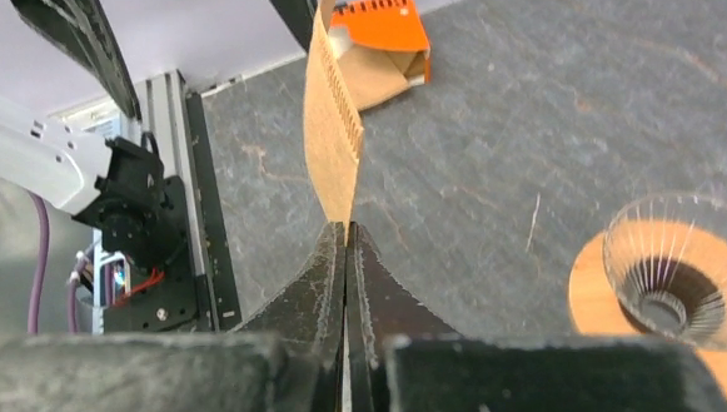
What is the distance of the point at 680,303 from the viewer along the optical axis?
35.7 centimetres

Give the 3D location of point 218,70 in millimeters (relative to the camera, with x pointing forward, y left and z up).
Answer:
(816, 224, 209)

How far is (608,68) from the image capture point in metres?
0.649

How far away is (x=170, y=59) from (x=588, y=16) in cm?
59.1

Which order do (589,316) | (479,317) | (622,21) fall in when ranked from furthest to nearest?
(622,21)
(479,317)
(589,316)

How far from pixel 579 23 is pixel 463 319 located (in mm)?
440

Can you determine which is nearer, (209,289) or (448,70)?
(209,289)

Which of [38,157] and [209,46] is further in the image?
[209,46]

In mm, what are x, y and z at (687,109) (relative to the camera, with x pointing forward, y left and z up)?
(596, -360, 107)

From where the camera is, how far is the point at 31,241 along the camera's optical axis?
65.7cm

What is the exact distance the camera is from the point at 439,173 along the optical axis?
608mm

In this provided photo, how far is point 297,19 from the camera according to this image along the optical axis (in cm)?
25.2

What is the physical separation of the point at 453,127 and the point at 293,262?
246mm

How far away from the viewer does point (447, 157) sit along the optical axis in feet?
2.031

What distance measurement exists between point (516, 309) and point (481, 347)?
0.499m

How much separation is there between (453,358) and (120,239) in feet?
1.807

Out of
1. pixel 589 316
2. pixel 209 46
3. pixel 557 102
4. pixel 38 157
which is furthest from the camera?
pixel 209 46

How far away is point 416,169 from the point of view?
61.6cm

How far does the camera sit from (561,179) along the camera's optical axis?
0.576 m

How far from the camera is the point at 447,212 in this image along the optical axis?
57.8 cm

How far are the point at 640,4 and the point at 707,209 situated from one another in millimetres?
487

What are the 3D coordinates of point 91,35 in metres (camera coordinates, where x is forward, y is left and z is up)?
(0.200, 0.104, 0.065)

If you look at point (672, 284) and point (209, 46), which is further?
point (209, 46)
